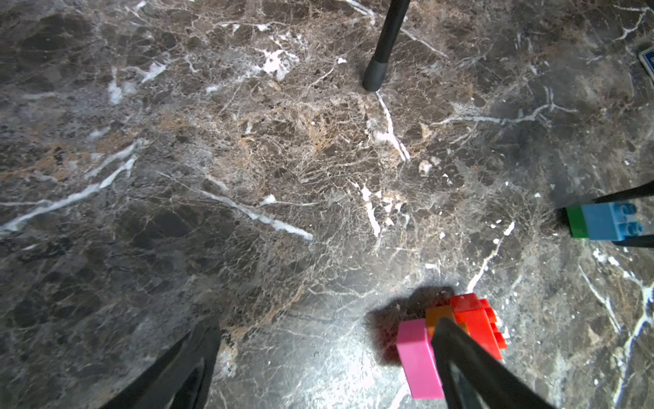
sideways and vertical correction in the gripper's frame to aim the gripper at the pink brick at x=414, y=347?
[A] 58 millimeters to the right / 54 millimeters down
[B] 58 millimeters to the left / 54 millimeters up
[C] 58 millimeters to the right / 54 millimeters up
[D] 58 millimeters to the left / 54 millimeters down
A
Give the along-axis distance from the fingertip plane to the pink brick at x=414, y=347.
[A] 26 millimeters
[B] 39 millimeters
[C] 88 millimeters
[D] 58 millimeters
A
